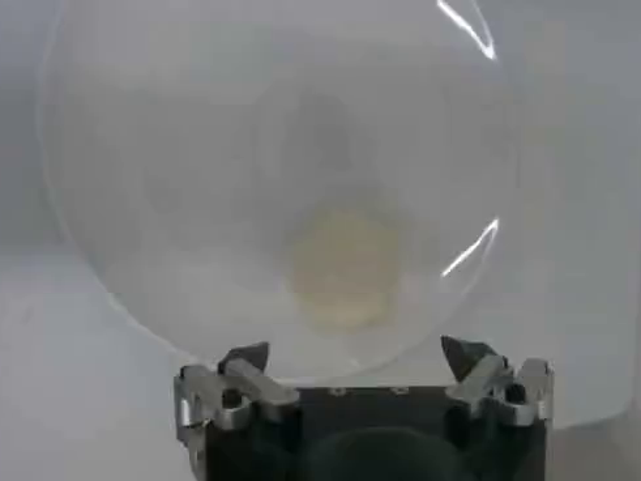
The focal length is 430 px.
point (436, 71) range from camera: 30.8 centimetres
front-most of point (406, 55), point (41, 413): Point (41, 413)
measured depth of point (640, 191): 38.9 centimetres
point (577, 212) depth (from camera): 37.1 centimetres
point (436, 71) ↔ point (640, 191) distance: 24.7 centimetres
